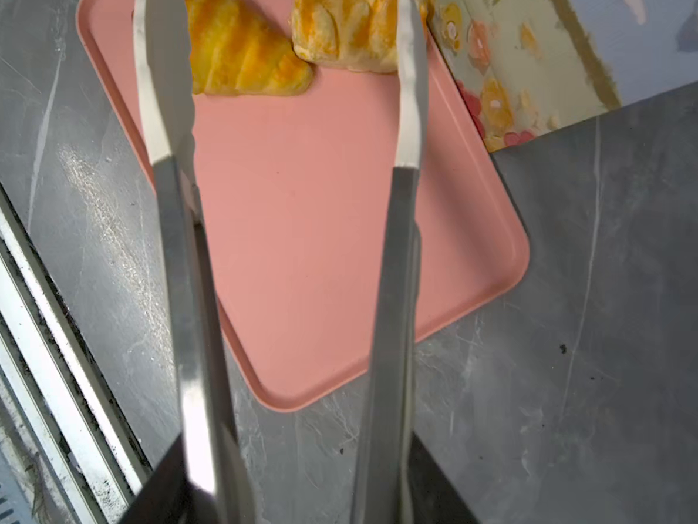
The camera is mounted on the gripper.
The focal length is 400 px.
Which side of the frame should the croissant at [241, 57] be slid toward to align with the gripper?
Right
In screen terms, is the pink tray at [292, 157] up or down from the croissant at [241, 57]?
Down
